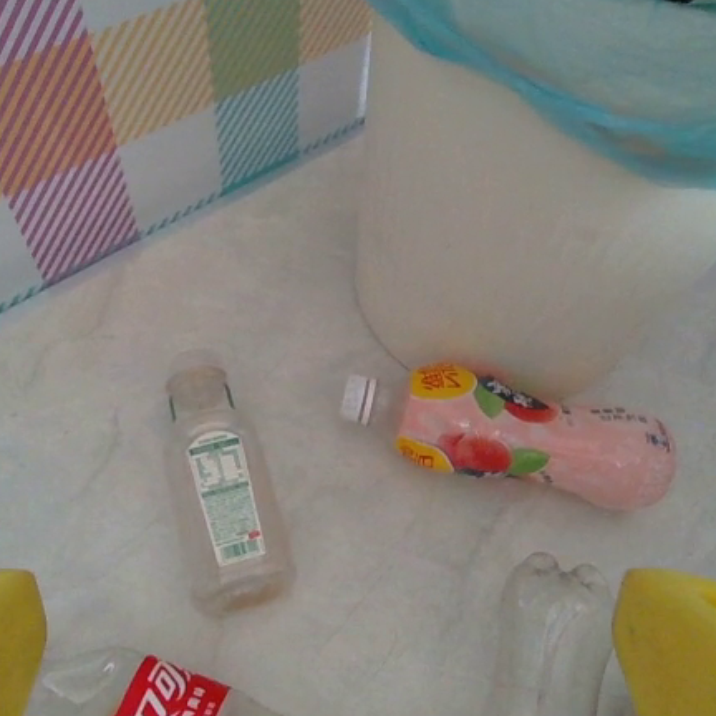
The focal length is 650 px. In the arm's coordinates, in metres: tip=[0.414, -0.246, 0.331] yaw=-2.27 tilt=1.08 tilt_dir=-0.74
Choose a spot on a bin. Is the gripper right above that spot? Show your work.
Bin: at (516, 241)
Going straight down, the gripper lands: below the image
Gap right in the image ≈ 0.105 m
Gap up in the image ≈ 0.208 m
Image right, in the arm's axes = (cos(yaw), sin(yaw)) = (cos(-2.27), sin(-2.27)) = (-0.644, -0.765)
Image up, in the arm's axes = (-sin(yaw), cos(yaw)) = (0.765, -0.644)
Move = gap right × image right + gap up × image up = 0.105 × (-0.644, -0.765) + 0.208 × (0.765, -0.644) = (0.091, -0.214) m
New position = tip + move = (0.414, -0.246) + (0.091, -0.214) = (0.505, -0.460) m
Distance to move = √(0.091² + (-0.214)²) = 0.233 m
Lined up (within 0.02 m)? 0.233 ≥ 0.02, so no
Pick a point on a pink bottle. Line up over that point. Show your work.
Pink bottle: at (541, 451)
Going straight down, the gripper lands: below the image
Gap right in the image ≈ 0.148 m
Gap up in the image ≈ 0.156 m
Image right, in the arm's axes = (cos(yaw), sin(yaw)) = (cos(-2.27), sin(-2.27)) = (-0.644, -0.765)
Image up, in the arm's axes = (-sin(yaw), cos(yaw)) = (0.765, -0.644)
Move = gap right × image right + gap up × image up = 0.148 × (-0.644, -0.765) + 0.156 × (0.765, -0.644) = (0.024, -0.214) m
New position = tip + move = (0.414, -0.246) + (0.024, -0.214) = (0.438, -0.460) m
Distance to move = √(0.024² + (-0.214)²) = 0.215 m
Lined up before moving (within 0.02 m)? 0.215 ≥ 0.02, so no
